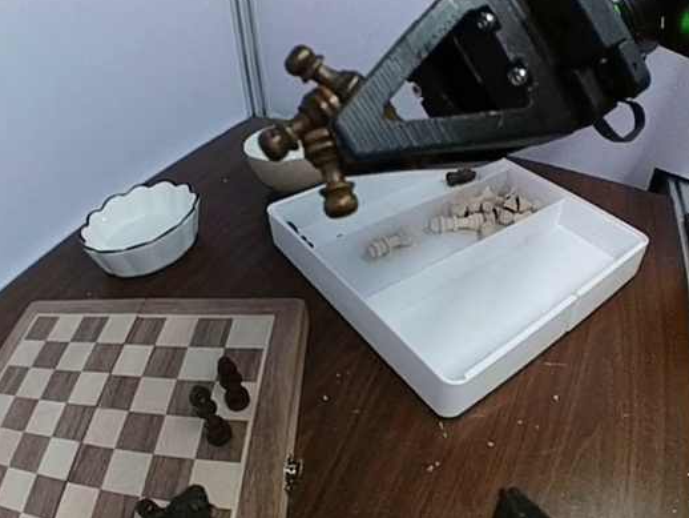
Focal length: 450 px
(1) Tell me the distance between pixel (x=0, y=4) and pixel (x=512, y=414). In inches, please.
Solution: 26.5 inches
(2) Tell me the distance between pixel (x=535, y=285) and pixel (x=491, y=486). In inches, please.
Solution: 7.7 inches
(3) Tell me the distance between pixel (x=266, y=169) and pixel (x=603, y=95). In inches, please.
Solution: 15.7 inches
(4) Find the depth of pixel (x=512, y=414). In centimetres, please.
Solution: 28.2 centimetres
